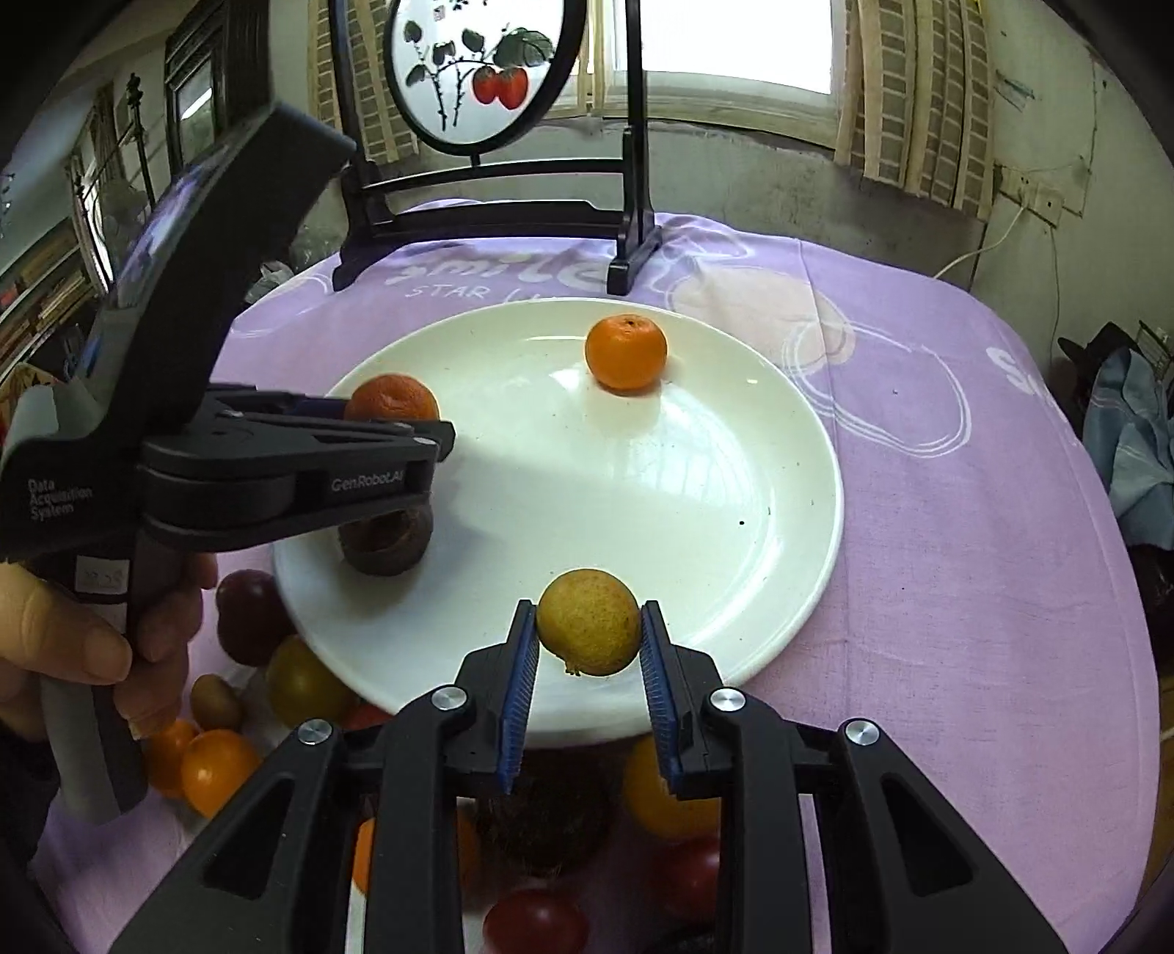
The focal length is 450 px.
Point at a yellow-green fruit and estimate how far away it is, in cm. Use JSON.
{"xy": [588, 617], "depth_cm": 10.9}
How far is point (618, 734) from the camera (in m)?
0.110
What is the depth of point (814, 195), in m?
0.719
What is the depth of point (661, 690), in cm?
8.3
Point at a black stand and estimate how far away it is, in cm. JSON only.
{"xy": [376, 233], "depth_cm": 45.0}
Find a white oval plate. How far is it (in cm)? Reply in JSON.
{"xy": [703, 492], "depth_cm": 20.2}
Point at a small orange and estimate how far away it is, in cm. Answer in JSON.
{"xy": [625, 349], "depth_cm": 22.9}
